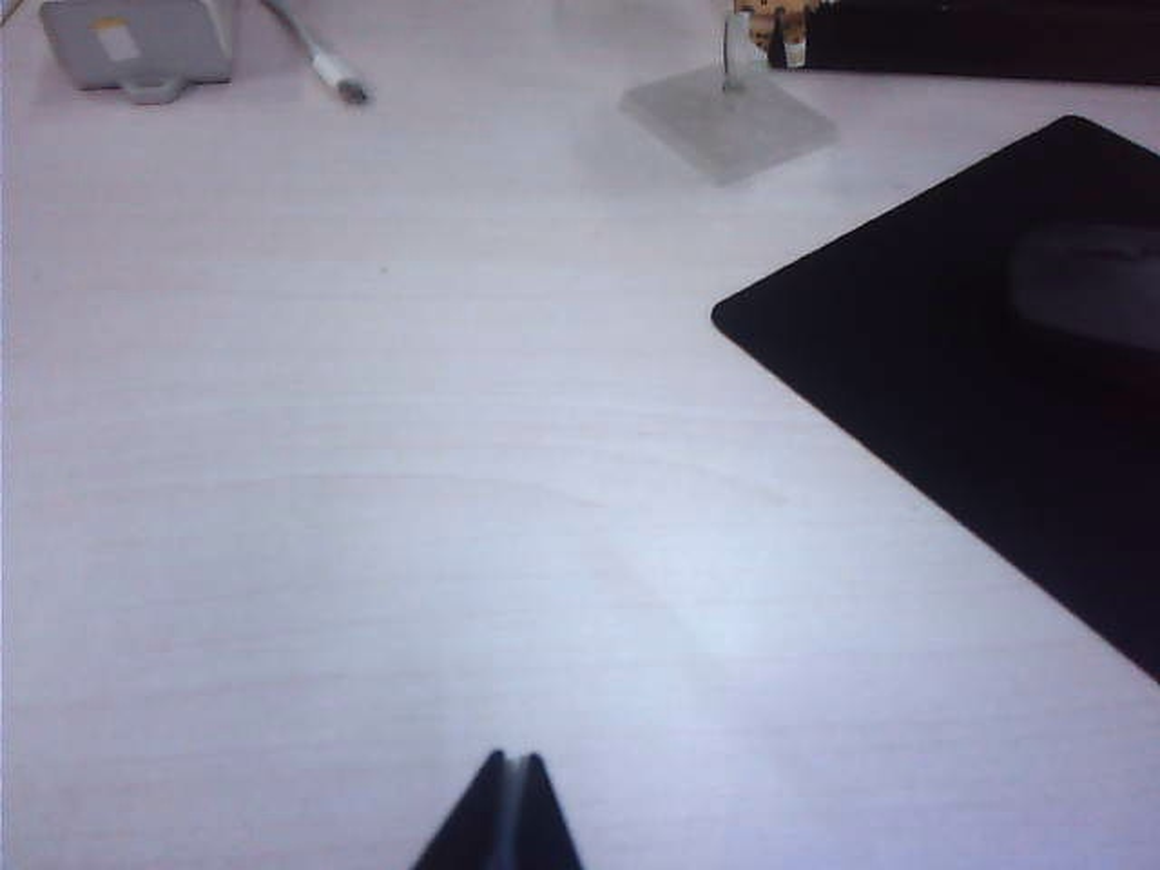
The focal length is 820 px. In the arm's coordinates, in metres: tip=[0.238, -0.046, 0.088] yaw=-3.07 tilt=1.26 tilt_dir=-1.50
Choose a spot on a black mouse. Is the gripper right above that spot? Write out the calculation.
Black mouse: pixel (1086, 290)
Spot straight below the gripper: below the image
Error right in the image ≈ 0.149 m
Error up in the image ≈ 0.157 m
Image right, in the arm's axes = (cos(yaw), sin(yaw)) = (cos(-3.07), sin(-3.07)) = (-0.997, -0.072)
Image up, in the arm's axes = (-sin(yaw), cos(yaw)) = (0.072, -0.997)
Move = error right × image right + error up × image up = 0.149 × (-0.997, -0.072) + 0.157 × (0.072, -0.997) = (-0.137, -0.167) m
Goal = tip + move = (0.238, -0.046) + (-0.137, -0.167) = (0.101, -0.213) m
Length of the move = √((-0.137)² + (-0.167)²) = 0.216 m
Lined up (within 0.02 m)? 0.216 ≥ 0.02, so no
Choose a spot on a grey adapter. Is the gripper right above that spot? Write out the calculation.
Grey adapter: pixel (138, 40)
Spot straight below the gripper: below the image
Error right in the image ≈ -0.156 m
Error up in the image ≈ 0.262 m
Image right, in the arm's axes = (cos(yaw), sin(yaw)) = (cos(-3.07), sin(-3.07)) = (-0.997, -0.072)
Image up, in the arm's axes = (-sin(yaw), cos(yaw)) = (0.072, -0.997)
Move = error right × image right + error up × image up = -0.156 × (-0.997, -0.072) + 0.262 × (0.072, -0.997) = (0.174, -0.250) m
Goal = tip + move = (0.238, -0.046) + (0.174, -0.250) = (0.412, -0.296) m
Length of the move = √(0.174² + (-0.250)²) = 0.305 m
Lined up (within 0.02 m)? 0.305 ≥ 0.02, so no
